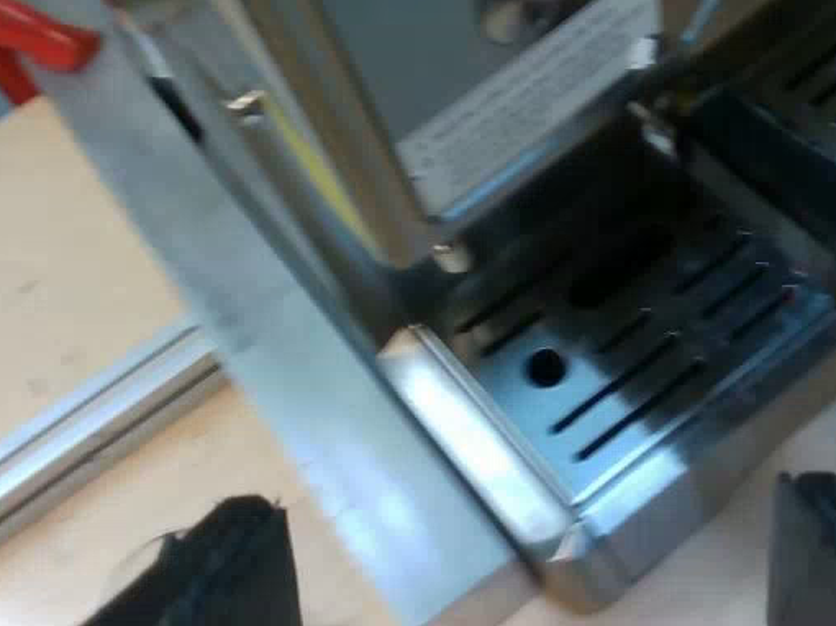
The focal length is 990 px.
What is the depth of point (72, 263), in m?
0.555
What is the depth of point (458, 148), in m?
0.211
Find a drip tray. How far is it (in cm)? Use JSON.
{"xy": [627, 362], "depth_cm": 39.7}
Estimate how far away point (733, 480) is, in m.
0.404
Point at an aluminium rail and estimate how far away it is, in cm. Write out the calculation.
Pixel: (68, 436)
Edges: (58, 405), (102, 469)
Apparent size = √((102 − 58)² + (469 − 405)²) = 78 px
Physical size ≈ 3.6 cm
Distance = focal length × physical size ÷ apparent size = 990 × 3.6 ÷ 78 = 45.7 cm
